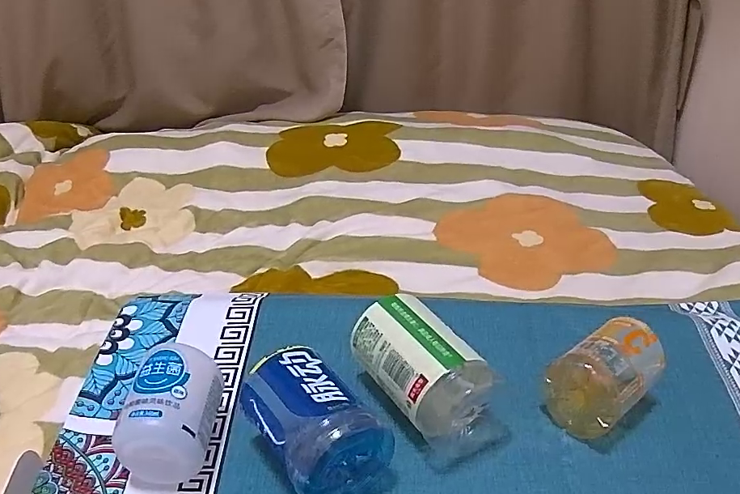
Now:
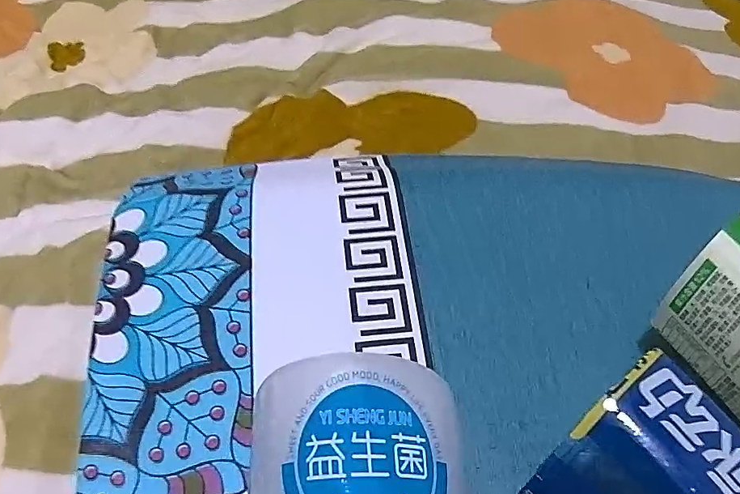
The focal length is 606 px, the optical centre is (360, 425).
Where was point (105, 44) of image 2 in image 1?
[160, 215]
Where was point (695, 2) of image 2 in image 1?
[630, 190]
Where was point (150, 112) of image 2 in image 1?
[179, 269]
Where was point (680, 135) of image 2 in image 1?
[565, 298]
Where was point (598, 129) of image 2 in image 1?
[492, 296]
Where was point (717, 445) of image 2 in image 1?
[315, 377]
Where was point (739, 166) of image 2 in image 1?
hidden
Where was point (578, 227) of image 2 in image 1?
[350, 323]
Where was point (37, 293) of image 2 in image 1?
[82, 372]
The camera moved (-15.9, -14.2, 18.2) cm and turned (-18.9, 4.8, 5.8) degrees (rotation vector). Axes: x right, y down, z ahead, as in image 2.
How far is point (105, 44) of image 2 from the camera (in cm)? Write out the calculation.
Same point in image 1: (160, 215)
Lens distortion: too large to triangulate
Depth ≈ 61.8 cm
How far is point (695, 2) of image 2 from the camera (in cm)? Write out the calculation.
Same point in image 1: (630, 190)
Lens distortion: too large to triangulate
Depth ≈ 67.6 cm
